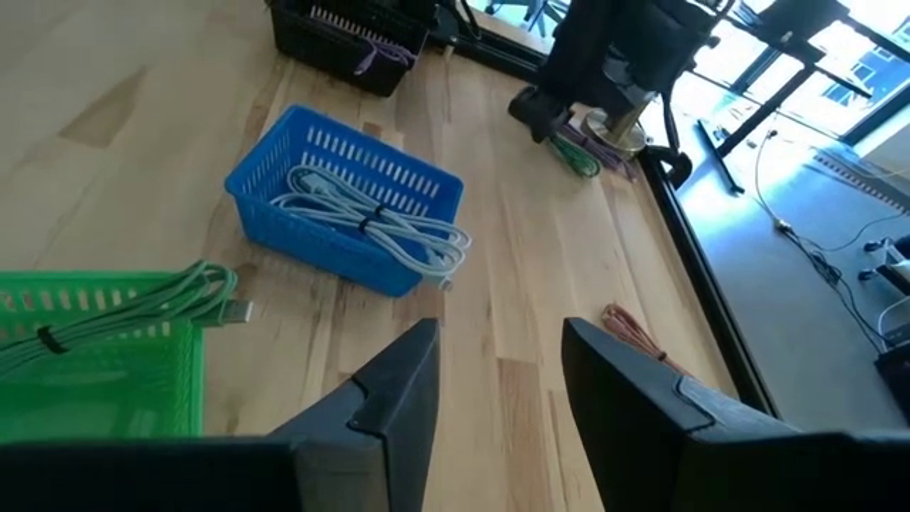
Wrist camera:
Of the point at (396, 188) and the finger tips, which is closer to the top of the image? The point at (396, 188).
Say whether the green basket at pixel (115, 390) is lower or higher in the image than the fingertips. Lower.
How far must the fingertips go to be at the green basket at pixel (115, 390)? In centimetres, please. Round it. 26 centimetres.
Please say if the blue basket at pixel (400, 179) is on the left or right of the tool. Left.
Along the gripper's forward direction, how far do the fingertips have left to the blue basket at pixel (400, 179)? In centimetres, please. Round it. 30 centimetres.
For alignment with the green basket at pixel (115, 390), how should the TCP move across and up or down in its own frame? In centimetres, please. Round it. Left by 21 centimetres, then down by 10 centimetres.
